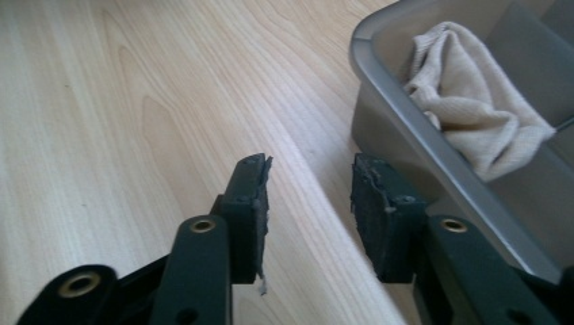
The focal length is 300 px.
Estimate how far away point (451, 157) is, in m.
0.105
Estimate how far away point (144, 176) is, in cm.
19.5
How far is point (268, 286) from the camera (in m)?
0.166
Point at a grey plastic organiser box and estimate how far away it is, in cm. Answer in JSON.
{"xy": [536, 207], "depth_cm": 17.7}
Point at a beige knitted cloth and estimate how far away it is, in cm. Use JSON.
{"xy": [471, 102], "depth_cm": 13.5}
